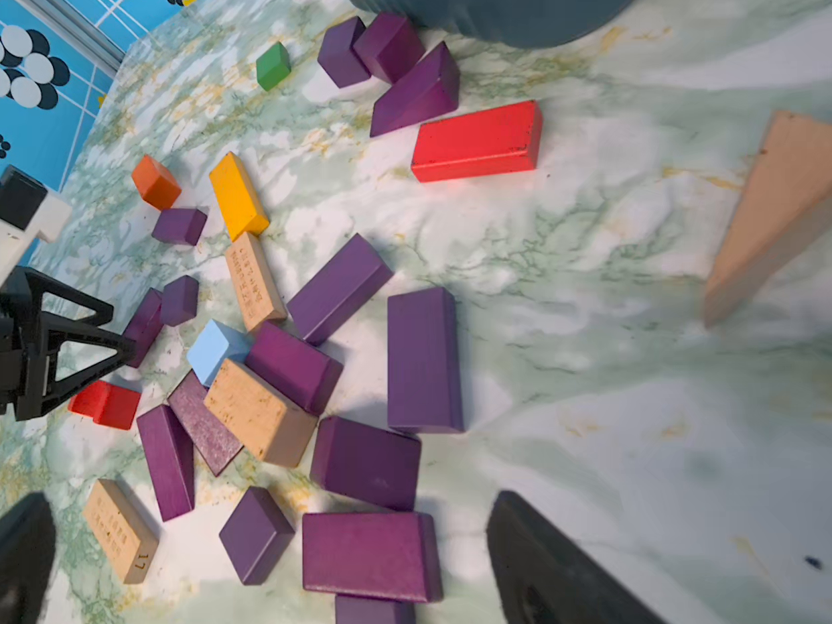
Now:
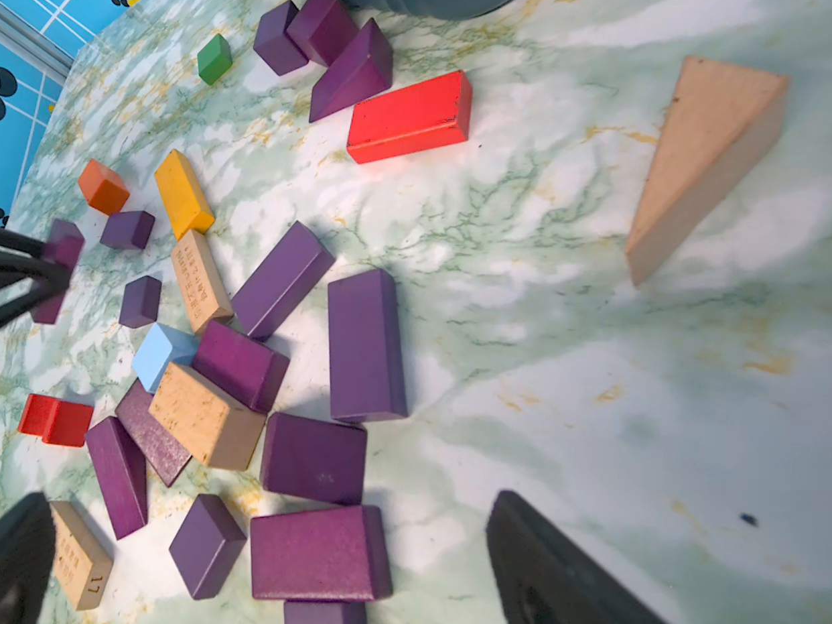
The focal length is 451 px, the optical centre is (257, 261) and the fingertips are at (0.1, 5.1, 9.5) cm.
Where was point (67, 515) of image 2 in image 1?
[114, 493]
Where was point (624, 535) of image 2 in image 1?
[681, 565]
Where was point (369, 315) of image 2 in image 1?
[429, 332]
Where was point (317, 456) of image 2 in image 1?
[372, 461]
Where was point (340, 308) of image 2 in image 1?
[400, 322]
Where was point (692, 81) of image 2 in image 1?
[782, 135]
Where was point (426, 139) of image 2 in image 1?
[493, 165]
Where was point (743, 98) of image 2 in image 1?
out of view
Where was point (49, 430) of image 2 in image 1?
[100, 412]
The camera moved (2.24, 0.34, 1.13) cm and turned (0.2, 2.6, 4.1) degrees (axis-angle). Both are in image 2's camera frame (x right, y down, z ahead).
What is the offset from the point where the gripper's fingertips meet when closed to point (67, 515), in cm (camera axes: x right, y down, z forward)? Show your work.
Same point in image 1: (114, 493)
Lens distortion: small
Without the rotation = (114, 493) rotated by (-0.2, -2.6, -4.1) degrees = (108, 509)
Shift in x = 108 - 67 = 41 px
Pixels from centre = 108 - 257 = -149 px
Depth = (focal length * move right - pixels from centre * move ahead) / shift = (451 * 2.24 - (-149) * 1.13) / 41 = (1010.24 - (-168.37)) / 41 = 1178.61 / 41 = 28.7 cm
Right of the camera: about -12.2 cm
Down from the camera: about 15.1 cm
From the fingertips = (right, down, depth) - fingertips = (-12.2, 15.1, 28.7) - (0.1, 5.1, 9.5) = (-12.3, 10.0, 19.2) cm
Between the fingers? no
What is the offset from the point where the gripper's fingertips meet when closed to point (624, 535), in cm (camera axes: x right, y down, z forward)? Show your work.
Same point in image 1: (681, 565)
Lens distortion: small
Without the rotation = (681, 565) rotated by (-0.2, -2.6, -4.1) degrees = (664, 526)
Shift in x = 664 - 624 = 40 px
Pixels from centre = 664 - 257 = 407 px
Depth = (focal length * move right - pixels from centre * move ahead) / shift = (451 * 2.24 - 407 * 1.13) / 40 = (1010.24 - 459.91) / 40 = 550.33 / 40 = 13.8 cm
Right of the camera: about 11.2 cm
Down from the camera: about 7.9 cm
From the fingertips = (right, down, depth) - fingertips = (11.2, 7.9, 13.8) - (0.1, 5.1, 9.5) = (11.1, 2.8, 4.3) cm
Between the fingers? no
